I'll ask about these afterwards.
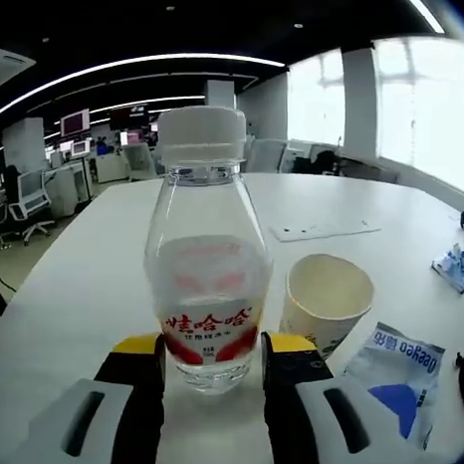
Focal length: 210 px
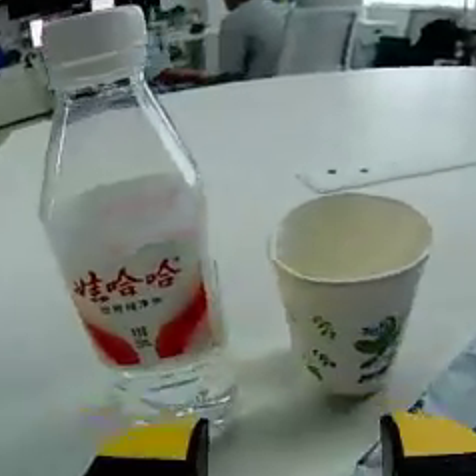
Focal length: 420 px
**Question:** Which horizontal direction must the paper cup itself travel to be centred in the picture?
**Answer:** left

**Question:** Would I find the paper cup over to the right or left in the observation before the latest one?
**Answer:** right

